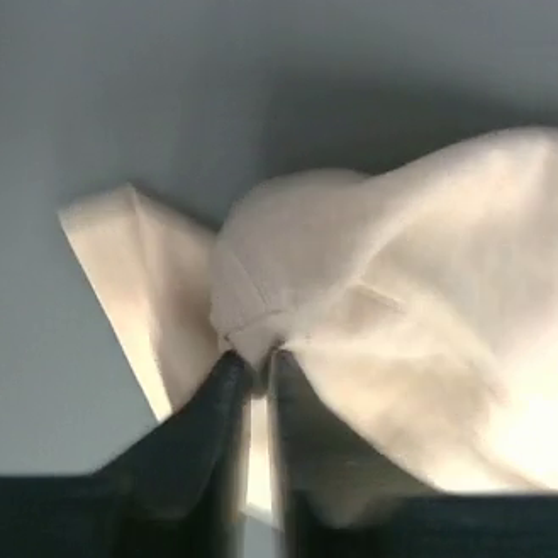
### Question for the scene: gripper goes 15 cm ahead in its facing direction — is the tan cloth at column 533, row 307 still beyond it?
nope

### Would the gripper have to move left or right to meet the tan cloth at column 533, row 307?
Compared with the jaws, the tan cloth at column 533, row 307 is off to the right.

